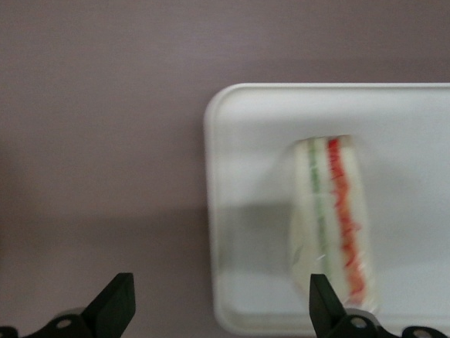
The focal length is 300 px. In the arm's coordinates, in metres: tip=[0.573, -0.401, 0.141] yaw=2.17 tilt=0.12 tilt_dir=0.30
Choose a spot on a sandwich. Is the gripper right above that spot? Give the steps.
Sandwich: pixel (333, 216)
Spot straight below the gripper: (238, 196)
Gap right in the picture: about 0.076 m
Gap up in the picture: about 0.006 m (measured in the arm's xy plane; from this camera angle, the point appears below the landing spot)
Picture right, in the arm's axes = (cos(yaw), sin(yaw)) = (cos(2.17), sin(2.17)) = (-0.564, 0.826)
Picture up, in the arm's axes = (-sin(yaw), cos(yaw)) = (-0.826, -0.564)
Move = gap right * picture right + gap up * picture up = 0.076 * (-0.564, 0.826) + 0.006 * (-0.826, -0.564) = (-0.048, 0.059) m
Goal = tip + move = (0.573, -0.401) + (-0.048, 0.059) = (0.525, -0.342) m
Distance to move = sqrt((-0.048)^2 + 0.059^2) = 0.076 m
Lined up (within 0.02 m)? 0.076 >= 0.02, so no
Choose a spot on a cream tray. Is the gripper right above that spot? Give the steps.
Cream tray: pixel (430, 131)
Spot straight below the gripper: (238, 196)
Gap right in the picture: about 0.177 m
Gap up in the picture: about 0.061 m
Picture right, in the arm's axes = (cos(yaw), sin(yaw)) = (cos(2.17), sin(2.17)) = (-0.564, 0.826)
Picture up, in the arm's axes = (-sin(yaw), cos(yaw)) = (-0.826, -0.564)
Move = gap right * picture right + gap up * picture up = 0.177 * (-0.564, 0.826) + 0.061 * (-0.826, -0.564) = (-0.150, 0.112) m
Goal = tip + move = (0.573, -0.401) + (-0.150, 0.112) = (0.423, -0.289) m
Distance to move = sqrt((-0.150)^2 + 0.112^2) = 0.187 m
Lined up (within 0.02 m)? 0.187 >= 0.02, so no
